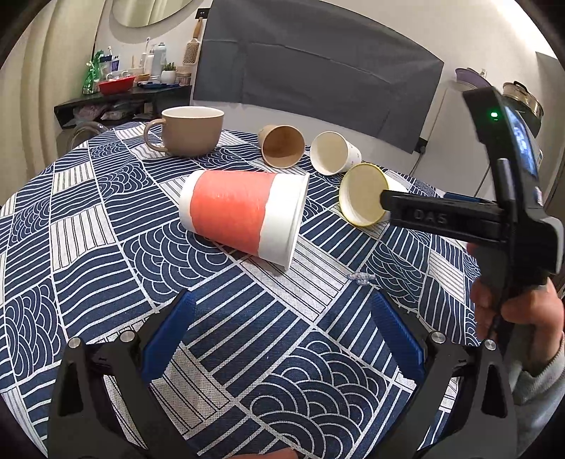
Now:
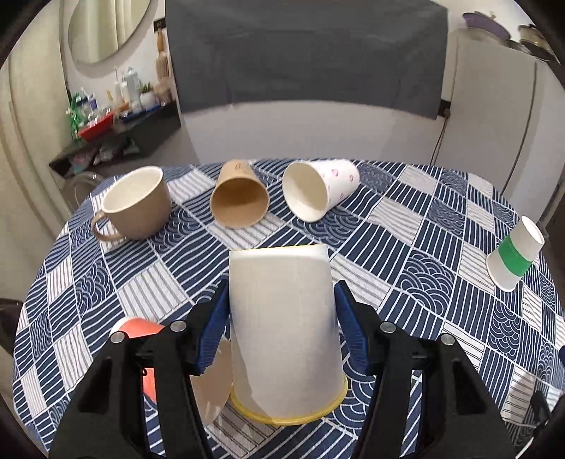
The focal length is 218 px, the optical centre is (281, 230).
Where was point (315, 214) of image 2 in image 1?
[333, 171]
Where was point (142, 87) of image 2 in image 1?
[166, 64]
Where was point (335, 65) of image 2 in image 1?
[338, 91]
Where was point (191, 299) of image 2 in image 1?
hidden
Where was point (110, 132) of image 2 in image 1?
[128, 93]
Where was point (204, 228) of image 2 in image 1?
[246, 162]
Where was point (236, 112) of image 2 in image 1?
[243, 111]
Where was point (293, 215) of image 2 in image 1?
[315, 171]
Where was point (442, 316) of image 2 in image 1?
[428, 246]
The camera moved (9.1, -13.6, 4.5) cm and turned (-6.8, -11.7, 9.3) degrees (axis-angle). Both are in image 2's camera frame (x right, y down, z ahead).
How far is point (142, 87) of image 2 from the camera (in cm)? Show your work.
Same point in image 1: (166, 64)
Lens distortion: too large to triangulate
Estimated depth ≈ 64.3 cm
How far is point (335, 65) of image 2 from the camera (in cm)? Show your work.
Same point in image 1: (338, 91)
Lens distortion: too large to triangulate
Estimated depth ≈ 62.4 cm
